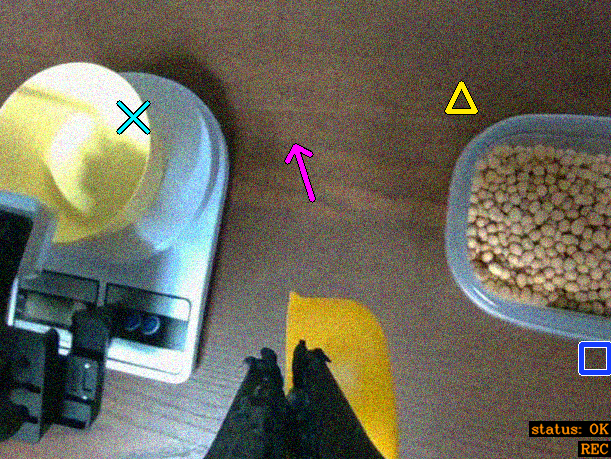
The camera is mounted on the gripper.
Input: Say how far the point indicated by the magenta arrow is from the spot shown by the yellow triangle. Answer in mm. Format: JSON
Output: {"answer_mm": 127}
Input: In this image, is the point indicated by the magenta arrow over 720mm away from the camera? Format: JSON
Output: {"answer": false}
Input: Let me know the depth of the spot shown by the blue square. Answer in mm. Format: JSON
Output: {"answer_mm": 312}
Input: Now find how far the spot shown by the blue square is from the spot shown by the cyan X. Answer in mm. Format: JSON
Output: {"answer_mm": 347}
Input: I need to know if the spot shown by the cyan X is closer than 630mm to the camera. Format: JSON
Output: {"answer": true}
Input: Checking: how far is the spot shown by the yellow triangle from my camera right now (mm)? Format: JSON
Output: {"answer_mm": 346}
